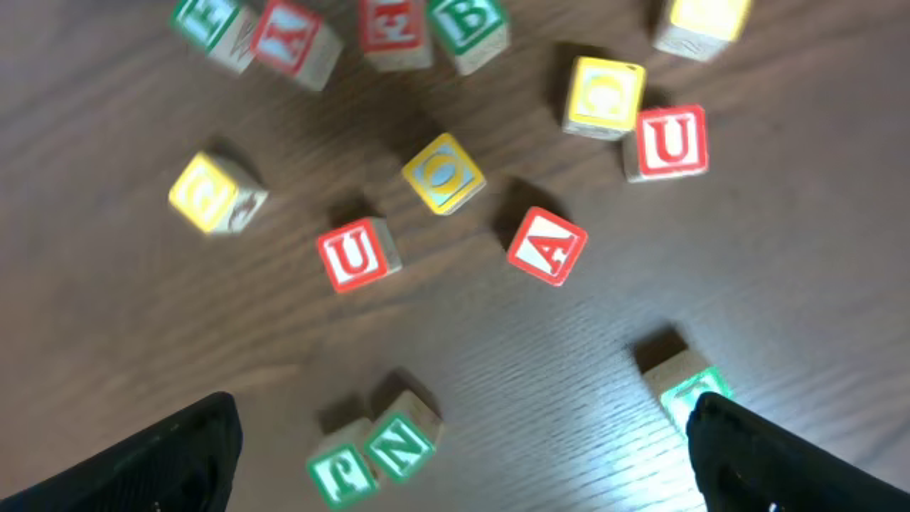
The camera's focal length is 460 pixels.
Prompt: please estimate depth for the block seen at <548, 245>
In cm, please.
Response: approx. 22.0 centimeters

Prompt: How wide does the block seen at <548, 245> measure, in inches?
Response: approx. 1.2 inches

